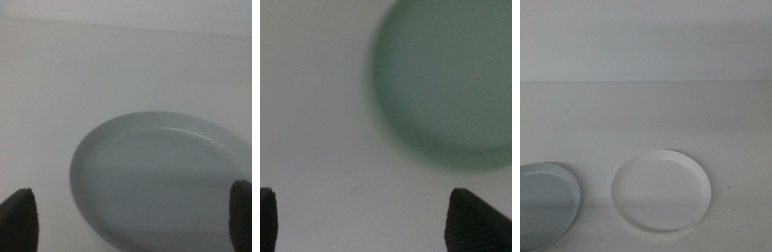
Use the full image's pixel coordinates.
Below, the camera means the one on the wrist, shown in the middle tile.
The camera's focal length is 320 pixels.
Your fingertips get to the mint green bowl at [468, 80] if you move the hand four inches right, one inch up and seven inches forward.
